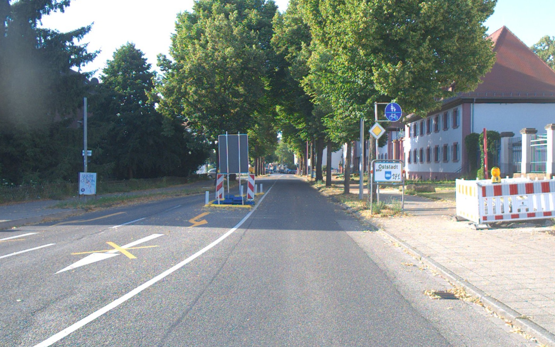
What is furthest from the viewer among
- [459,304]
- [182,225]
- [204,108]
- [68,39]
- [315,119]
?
[315,119]

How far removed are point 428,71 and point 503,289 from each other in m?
12.9

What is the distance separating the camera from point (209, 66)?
40.1 meters

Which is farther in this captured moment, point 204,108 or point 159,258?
point 204,108

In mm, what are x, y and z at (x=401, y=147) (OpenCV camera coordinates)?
(16876, -3311, 73544)

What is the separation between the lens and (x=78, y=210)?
62.5 ft

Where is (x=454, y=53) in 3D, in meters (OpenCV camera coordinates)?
(6.15, -3.96, 18.59)

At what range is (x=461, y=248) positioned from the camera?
10.3 m

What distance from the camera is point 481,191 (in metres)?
13.3

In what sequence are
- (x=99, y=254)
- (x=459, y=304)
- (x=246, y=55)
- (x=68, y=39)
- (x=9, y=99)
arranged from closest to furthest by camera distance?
(x=459, y=304)
(x=99, y=254)
(x=9, y=99)
(x=68, y=39)
(x=246, y=55)

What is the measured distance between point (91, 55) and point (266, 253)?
23.5 metres

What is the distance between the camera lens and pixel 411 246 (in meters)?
10.7

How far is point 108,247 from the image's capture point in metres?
10.5

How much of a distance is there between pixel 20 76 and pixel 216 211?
15.8 metres

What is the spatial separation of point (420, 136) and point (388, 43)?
150ft

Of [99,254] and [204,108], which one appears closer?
[99,254]

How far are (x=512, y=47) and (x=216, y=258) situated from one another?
1890 inches

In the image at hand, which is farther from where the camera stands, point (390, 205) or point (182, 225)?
point (390, 205)

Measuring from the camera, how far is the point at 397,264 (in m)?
9.22

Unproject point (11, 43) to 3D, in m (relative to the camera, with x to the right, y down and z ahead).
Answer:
(-13.26, -6.19, 27.50)

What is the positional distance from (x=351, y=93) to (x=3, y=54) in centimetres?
1850

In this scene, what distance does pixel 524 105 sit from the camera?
46873 mm

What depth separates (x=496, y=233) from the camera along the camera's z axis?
39.6 feet
